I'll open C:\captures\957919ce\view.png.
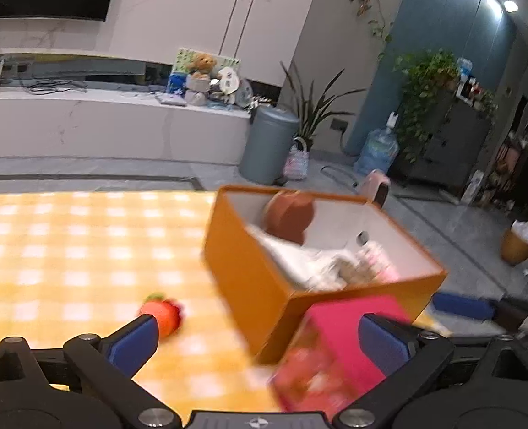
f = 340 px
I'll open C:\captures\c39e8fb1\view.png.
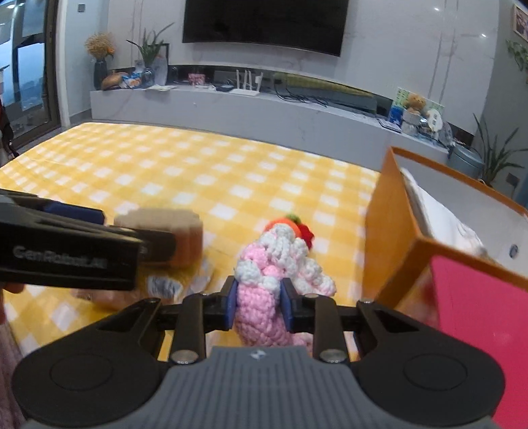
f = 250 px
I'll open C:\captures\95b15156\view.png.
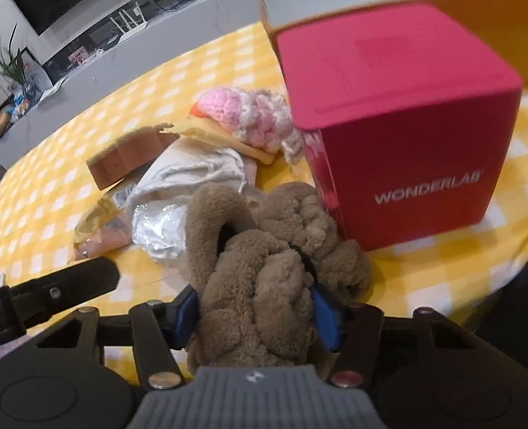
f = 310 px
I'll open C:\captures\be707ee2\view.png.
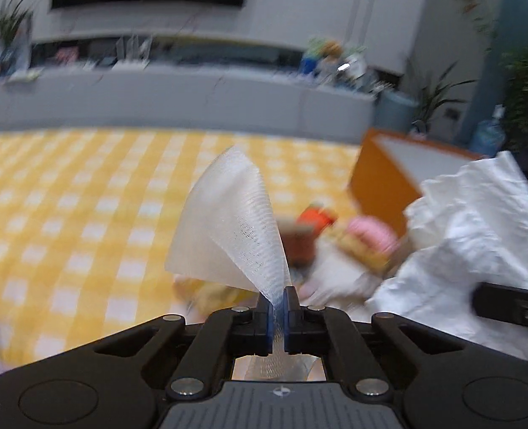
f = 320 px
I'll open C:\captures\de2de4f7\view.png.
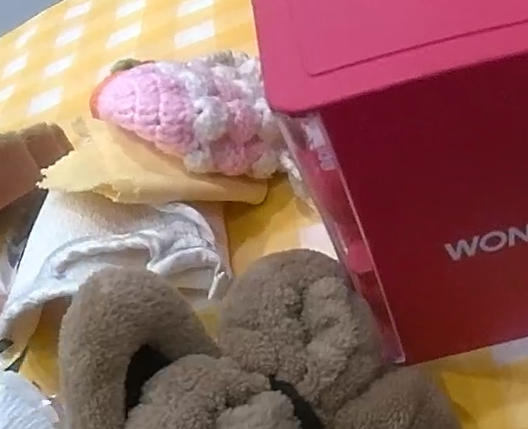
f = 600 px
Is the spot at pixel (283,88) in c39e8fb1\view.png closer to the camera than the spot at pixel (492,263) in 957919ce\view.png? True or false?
true

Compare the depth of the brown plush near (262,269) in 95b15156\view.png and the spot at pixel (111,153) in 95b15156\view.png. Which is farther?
the spot at pixel (111,153) in 95b15156\view.png

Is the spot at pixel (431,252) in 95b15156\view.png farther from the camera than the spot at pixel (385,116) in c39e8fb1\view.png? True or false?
false

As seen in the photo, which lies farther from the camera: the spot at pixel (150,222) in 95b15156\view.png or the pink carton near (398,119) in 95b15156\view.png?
the spot at pixel (150,222) in 95b15156\view.png

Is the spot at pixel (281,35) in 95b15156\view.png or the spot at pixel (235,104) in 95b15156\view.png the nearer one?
the spot at pixel (281,35) in 95b15156\view.png

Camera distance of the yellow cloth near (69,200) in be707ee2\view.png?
15.3 in

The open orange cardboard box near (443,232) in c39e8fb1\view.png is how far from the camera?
7.9 in

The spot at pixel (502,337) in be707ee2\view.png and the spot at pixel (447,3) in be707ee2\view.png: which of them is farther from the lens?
the spot at pixel (447,3) in be707ee2\view.png

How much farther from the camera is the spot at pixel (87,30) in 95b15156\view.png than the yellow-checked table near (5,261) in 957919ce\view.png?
46.0 in

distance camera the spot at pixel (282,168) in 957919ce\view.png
74.2 in

